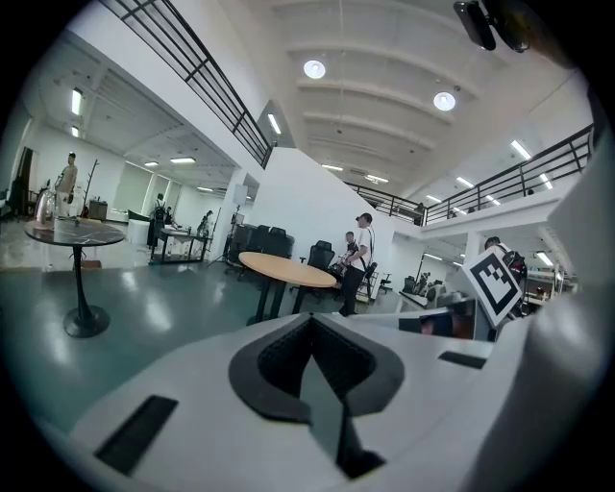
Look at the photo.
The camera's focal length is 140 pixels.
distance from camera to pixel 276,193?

383.9cm.

